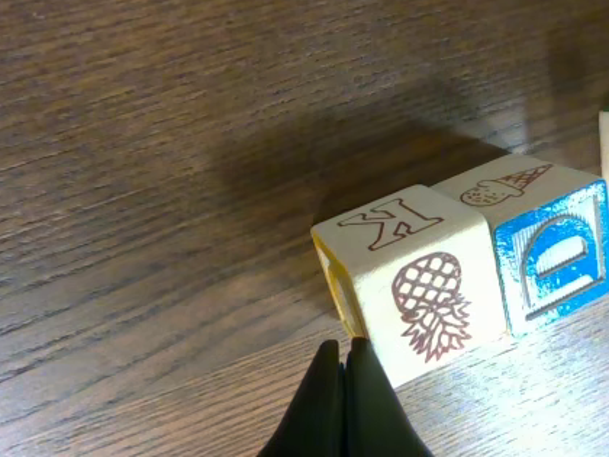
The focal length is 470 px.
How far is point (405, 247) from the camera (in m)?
0.093
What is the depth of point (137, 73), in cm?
9.4
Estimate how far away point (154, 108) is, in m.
0.096
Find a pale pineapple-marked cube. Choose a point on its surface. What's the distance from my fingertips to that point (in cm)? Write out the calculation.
Where the fingertips would meet: at (344, 363), depth ~ 9.5 cm
Pale pineapple-marked cube: at (403, 248), depth ~ 9.2 cm
Forward = object depth - fingertip depth = 9.2 - 9.5 = -0.3 cm
Right of the fingertips ~ 1.2 cm
Down from the fingertips ~ -2.4 cm
Distance = sqrt(forward**2 + right**2 + down**2) = sqrt((-0.3)**2 + 1.2**2 + (-2.4)**2) = 2.7 cm
